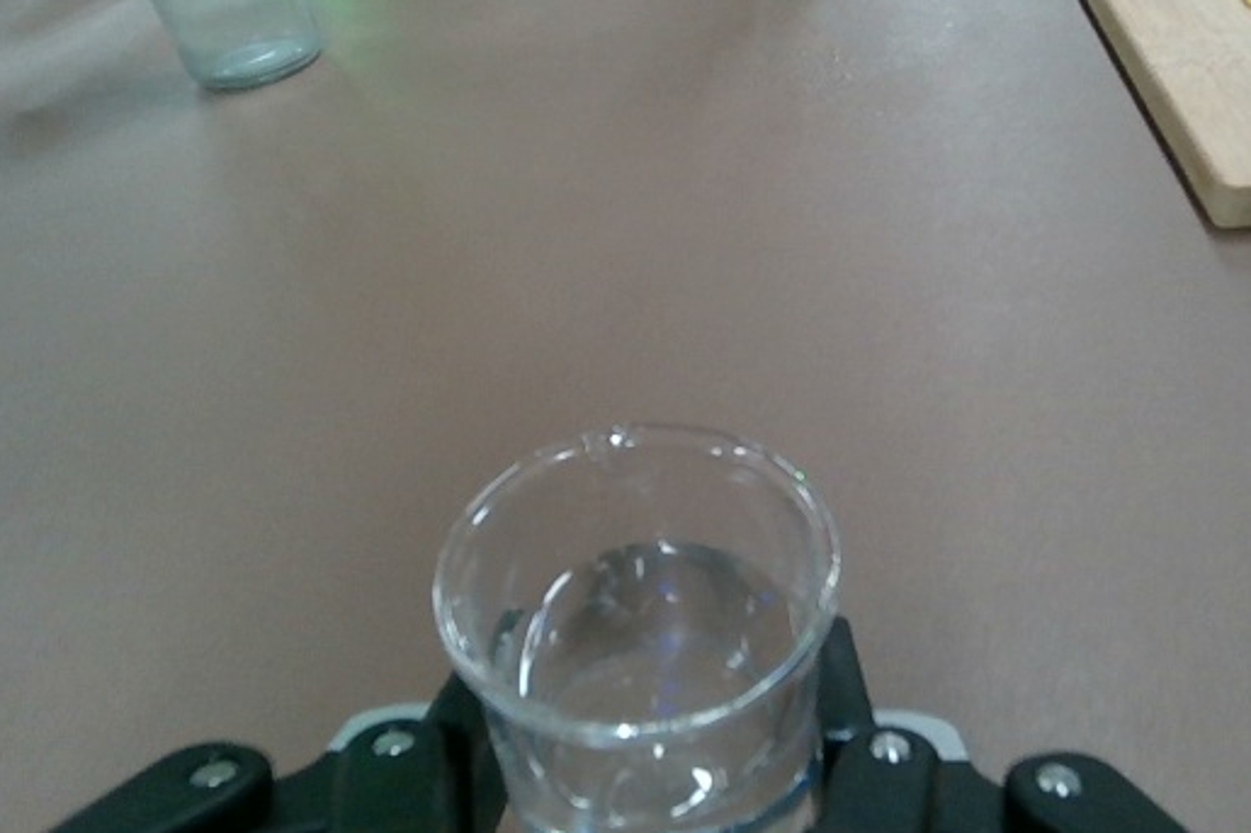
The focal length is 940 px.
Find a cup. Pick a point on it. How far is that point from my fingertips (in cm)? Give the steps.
Where the fingertips would meet: pixel (672, 667), depth ≈ 16.4 cm
Cup: pixel (635, 593), depth ≈ 16.2 cm
Ahead = object depth - fingertip depth = 16.2 - 16.4 = -0.2 cm
Right of the fingertips ≈ -0.6 cm
Down from the fingertips ≈ -1.3 cm
Straight-line distance = √(ahead² + right² + down²) = √((-0.2)² + (-0.6)² + (-1.3)²) = 1.4 cm
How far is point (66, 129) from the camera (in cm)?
48.1
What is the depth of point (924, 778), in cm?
11.1
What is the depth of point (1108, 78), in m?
0.393
